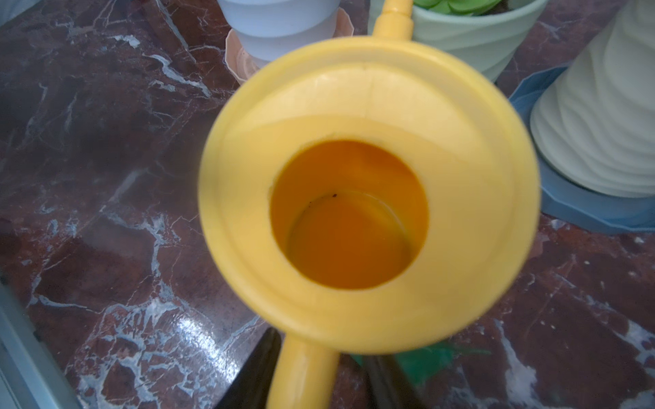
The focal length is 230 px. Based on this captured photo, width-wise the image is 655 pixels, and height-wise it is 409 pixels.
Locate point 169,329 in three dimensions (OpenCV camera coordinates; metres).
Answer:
(-0.108, 0.083, 0.166)

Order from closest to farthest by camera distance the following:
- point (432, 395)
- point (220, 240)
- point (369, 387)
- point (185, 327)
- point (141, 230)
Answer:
point (220, 240)
point (369, 387)
point (432, 395)
point (185, 327)
point (141, 230)

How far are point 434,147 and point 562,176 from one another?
18.2cm

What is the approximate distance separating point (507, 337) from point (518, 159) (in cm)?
14.1

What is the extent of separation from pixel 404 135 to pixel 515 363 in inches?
6.40

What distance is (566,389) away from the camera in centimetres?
13.4

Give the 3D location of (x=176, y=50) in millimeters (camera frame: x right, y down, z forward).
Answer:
(-175, -178, 281)

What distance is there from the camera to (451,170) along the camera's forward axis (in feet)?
0.210

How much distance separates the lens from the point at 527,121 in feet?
0.622

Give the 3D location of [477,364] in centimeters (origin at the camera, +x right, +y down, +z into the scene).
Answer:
(9.8, 9.1, 14.2)

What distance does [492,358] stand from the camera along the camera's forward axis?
0.143m

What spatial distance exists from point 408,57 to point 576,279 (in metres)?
0.190

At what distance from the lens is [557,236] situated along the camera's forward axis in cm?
16.5

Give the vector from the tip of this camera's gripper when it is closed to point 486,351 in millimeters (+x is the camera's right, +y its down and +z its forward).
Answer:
(105, 35, 49)

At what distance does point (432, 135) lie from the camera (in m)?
0.067

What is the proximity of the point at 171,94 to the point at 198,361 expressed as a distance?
0.248 metres

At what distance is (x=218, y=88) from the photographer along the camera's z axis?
0.251 metres

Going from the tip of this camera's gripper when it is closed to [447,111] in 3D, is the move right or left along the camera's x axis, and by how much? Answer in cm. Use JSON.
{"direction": "right", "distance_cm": 3.7}

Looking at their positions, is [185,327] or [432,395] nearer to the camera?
[432,395]

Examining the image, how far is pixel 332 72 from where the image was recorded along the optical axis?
0.240 ft

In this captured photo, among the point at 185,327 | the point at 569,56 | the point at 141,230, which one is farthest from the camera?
the point at 569,56

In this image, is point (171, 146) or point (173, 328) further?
point (171, 146)

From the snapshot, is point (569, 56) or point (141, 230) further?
point (569, 56)

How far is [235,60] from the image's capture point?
10.04 inches

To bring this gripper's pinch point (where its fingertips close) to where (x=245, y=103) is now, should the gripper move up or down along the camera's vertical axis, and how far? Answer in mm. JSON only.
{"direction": "up", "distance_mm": 81}

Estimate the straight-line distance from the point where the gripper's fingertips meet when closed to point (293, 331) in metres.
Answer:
0.049

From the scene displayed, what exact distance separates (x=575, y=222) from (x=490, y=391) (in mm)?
125
